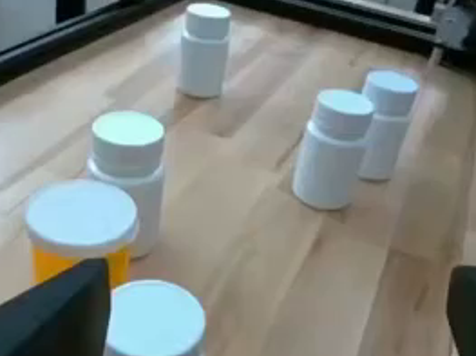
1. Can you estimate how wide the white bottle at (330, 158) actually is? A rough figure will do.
4 centimeters.
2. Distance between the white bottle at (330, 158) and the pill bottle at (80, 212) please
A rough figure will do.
18 centimeters.
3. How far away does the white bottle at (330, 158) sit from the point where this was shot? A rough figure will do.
36 centimeters.
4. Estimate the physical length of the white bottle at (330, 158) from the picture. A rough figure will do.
8 centimeters.
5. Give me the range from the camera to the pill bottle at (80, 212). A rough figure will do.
23 centimeters.
